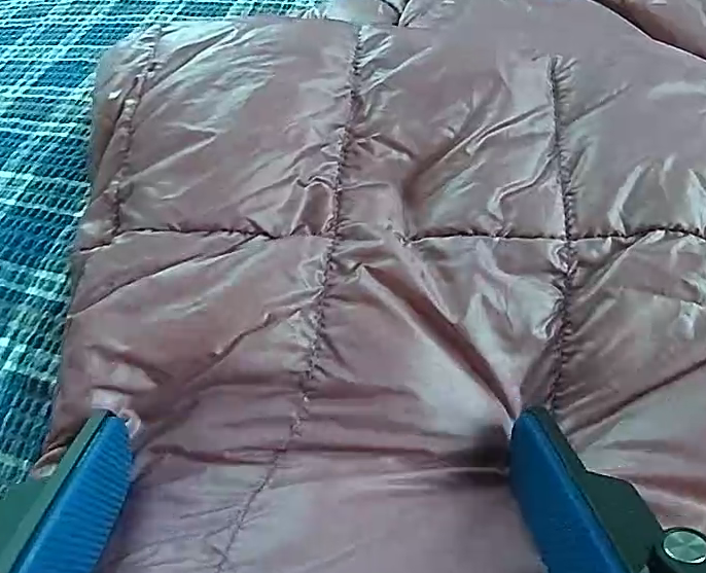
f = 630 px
Who is nearer to the camera, point [671, 27] or point [474, 420]? Of point [671, 27] and point [474, 420], the camera is closer to point [474, 420].
Find a pink quilted puffer jacket and give the pixel. [528, 234]
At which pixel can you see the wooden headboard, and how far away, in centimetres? I can't find the wooden headboard in this picture.
Where along the depth axis is point [239, 272], counting from the camera? The estimated depth of point [239, 272] from the camera is 12.2 centimetres.
